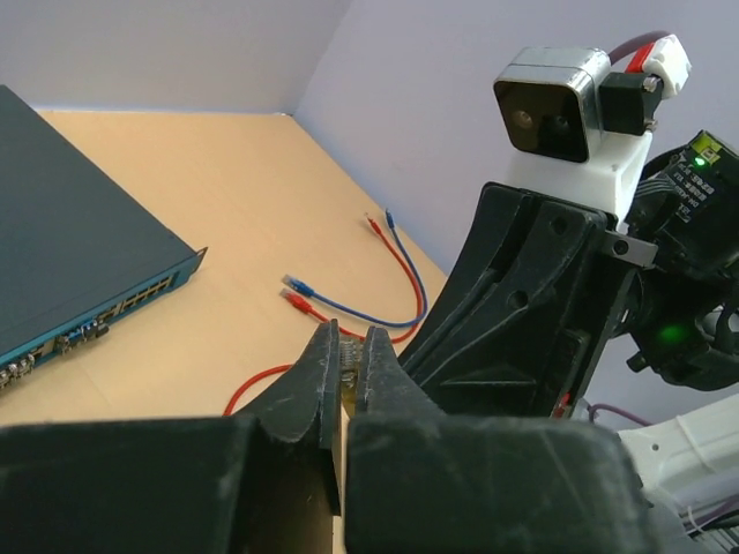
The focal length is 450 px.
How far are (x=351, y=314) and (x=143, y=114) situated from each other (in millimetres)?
425

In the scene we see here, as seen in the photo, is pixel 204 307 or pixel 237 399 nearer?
pixel 237 399

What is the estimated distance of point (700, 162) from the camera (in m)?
0.211

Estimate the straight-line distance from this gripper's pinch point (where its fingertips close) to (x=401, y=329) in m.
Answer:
0.518

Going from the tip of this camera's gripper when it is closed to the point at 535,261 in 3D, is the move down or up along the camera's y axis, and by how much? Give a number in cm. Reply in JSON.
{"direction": "up", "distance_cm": 2.5}

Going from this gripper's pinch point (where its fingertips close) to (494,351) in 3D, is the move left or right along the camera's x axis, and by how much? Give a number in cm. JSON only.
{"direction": "right", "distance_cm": 5.7}

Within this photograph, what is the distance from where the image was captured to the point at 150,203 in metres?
0.552

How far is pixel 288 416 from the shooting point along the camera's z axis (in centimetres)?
7.6

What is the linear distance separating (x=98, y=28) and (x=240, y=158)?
246 millimetres

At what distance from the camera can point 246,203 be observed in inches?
25.85

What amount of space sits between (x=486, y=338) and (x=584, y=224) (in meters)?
0.058

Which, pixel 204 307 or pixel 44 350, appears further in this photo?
pixel 204 307

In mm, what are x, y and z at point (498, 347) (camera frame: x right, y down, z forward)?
(53, 27, 191)

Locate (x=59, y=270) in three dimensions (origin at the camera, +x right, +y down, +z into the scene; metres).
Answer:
(-0.268, -0.011, 0.383)

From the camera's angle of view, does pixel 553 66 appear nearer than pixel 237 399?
Yes

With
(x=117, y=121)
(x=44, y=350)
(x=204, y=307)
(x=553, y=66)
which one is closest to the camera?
(x=553, y=66)

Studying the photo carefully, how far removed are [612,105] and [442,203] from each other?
25.78 inches

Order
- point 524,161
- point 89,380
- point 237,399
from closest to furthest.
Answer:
point 524,161
point 89,380
point 237,399

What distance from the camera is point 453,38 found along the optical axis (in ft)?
2.424

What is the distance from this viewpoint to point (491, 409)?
200 millimetres

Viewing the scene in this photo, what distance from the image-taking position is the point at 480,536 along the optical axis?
29 millimetres

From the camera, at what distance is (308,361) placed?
0.352 ft

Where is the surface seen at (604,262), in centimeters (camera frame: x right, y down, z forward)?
(9.5, -0.9, 18.4)

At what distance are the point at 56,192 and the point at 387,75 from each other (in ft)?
1.913

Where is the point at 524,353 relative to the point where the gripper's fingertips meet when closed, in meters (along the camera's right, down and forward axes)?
(0.072, 0.014, 0.047)

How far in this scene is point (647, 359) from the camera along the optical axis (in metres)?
0.270

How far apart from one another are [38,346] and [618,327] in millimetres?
405
